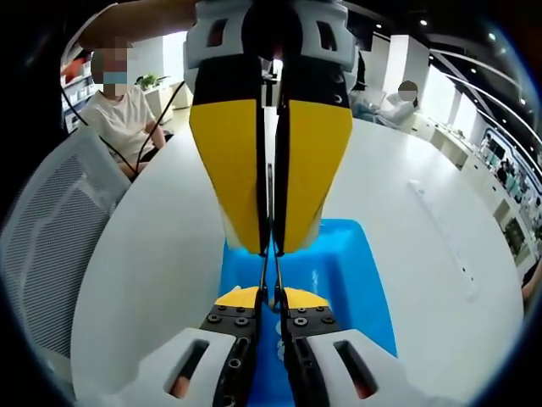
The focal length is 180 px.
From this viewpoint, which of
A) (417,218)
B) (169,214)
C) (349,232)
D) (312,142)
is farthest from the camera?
(417,218)

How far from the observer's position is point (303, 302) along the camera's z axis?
0.09 meters

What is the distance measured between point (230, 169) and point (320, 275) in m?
0.16

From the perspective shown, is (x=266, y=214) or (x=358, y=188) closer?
(x=266, y=214)

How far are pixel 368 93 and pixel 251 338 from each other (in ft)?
11.32

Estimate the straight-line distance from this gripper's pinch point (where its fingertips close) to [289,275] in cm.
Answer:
4.4

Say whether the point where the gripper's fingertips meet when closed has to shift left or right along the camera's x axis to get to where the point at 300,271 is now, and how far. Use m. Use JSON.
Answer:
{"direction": "right", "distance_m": 0.023}

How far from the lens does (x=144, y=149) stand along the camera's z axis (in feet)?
2.12

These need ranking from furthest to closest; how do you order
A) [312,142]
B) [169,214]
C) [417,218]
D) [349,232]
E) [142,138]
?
[142,138] → [417,218] → [169,214] → [349,232] → [312,142]

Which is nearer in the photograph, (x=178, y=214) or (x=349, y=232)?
(x=349, y=232)

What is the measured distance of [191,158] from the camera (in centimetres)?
31.8

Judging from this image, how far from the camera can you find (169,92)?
8.095ft

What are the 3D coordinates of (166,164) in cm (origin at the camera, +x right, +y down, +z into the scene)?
(-21.1, -8.4, 30.2)

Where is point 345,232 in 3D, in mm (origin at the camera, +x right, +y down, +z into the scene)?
(70, 24, 162)

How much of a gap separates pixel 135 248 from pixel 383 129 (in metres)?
0.87

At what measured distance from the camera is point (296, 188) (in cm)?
5.0

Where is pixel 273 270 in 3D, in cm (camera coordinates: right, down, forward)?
(0.1, 6.2, 17.1)

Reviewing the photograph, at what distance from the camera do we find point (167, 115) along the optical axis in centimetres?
251.6

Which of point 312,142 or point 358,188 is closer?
point 312,142

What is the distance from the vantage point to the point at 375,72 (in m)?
2.45

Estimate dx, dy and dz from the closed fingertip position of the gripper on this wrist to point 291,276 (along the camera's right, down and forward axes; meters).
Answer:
(0.014, 0.007, 0.042)

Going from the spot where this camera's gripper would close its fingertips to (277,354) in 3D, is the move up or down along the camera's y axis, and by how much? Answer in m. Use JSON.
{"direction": "down", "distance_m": 0.060}

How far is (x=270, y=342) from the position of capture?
120mm

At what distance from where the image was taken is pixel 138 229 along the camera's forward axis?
0.19m

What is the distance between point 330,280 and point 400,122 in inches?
82.29

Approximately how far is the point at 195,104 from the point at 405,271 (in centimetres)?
25.6

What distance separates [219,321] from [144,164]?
772 millimetres
